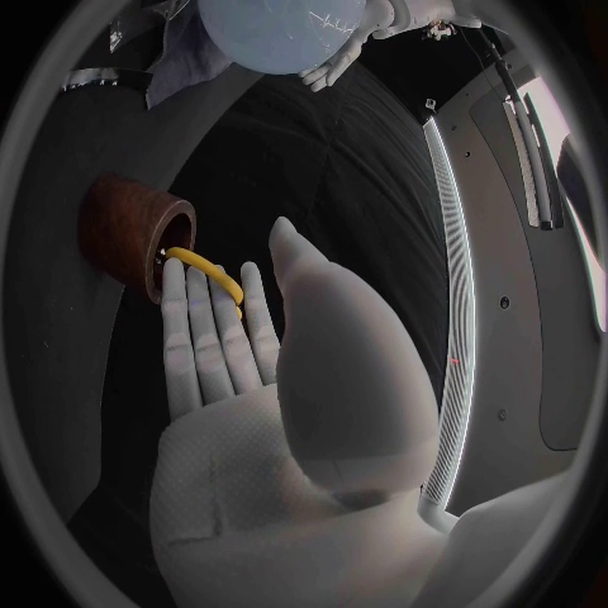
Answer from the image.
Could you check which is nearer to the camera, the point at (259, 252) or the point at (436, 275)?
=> The point at (259, 252)
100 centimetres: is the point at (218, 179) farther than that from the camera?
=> No
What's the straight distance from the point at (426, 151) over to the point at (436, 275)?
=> 146.7 centimetres
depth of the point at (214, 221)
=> 53.8 centimetres
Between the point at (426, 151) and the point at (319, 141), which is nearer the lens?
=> The point at (319, 141)
